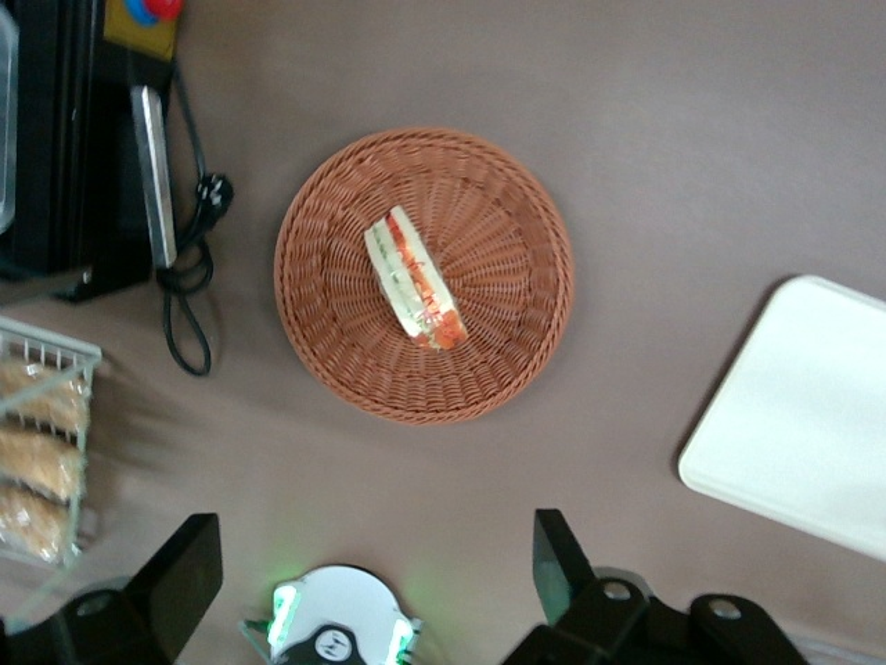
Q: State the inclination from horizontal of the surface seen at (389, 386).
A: 52°
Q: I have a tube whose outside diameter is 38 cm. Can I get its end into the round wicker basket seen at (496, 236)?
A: no
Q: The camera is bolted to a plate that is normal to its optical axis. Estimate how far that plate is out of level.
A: 18°
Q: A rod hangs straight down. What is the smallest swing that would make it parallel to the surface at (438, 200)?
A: 89°
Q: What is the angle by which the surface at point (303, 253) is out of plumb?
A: 28°
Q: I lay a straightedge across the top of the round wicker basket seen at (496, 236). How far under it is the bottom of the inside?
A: 5 cm
